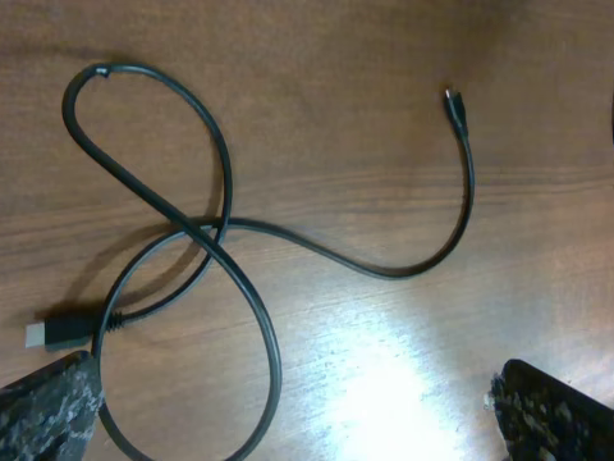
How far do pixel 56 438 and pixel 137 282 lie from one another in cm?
19.8

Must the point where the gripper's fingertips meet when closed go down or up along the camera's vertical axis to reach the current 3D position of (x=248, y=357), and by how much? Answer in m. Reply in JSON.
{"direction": "down", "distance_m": 0.062}

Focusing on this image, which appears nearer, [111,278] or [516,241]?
[111,278]

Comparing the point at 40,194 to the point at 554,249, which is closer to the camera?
the point at 40,194

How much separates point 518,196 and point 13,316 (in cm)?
43.4

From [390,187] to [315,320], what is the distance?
126mm

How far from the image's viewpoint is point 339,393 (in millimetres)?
355

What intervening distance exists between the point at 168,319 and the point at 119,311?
3.1cm

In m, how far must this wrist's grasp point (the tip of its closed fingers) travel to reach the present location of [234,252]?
0.207

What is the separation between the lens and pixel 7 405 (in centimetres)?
6.6

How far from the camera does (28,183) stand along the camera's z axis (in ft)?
0.770

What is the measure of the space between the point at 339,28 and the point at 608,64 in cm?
34.5

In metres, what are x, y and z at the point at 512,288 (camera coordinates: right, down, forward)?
(0.217, 0.061, 0.436)

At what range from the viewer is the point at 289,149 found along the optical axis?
0.992 feet

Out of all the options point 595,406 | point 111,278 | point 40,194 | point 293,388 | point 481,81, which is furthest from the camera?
point 481,81

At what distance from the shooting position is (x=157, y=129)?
261 millimetres

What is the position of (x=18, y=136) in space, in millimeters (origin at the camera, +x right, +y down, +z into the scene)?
(-161, -52, 230)

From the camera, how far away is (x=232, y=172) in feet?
0.938

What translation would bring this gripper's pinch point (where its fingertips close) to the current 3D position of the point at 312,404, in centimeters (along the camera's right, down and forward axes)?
(0.6, 11.0, 24.8)

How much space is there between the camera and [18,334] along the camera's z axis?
243 millimetres

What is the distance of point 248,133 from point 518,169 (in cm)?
28.2

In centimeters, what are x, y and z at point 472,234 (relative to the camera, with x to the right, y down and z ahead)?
(15.9, 0.4, 39.8)

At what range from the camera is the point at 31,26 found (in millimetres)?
225

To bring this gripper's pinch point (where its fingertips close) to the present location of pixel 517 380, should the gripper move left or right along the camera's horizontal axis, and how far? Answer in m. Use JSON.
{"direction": "right", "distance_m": 0.047}

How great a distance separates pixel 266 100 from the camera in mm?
290

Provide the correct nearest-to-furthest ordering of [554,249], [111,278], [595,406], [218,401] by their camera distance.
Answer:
1. [595,406]
2. [111,278]
3. [218,401]
4. [554,249]

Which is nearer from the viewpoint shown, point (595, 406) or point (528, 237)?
point (595, 406)
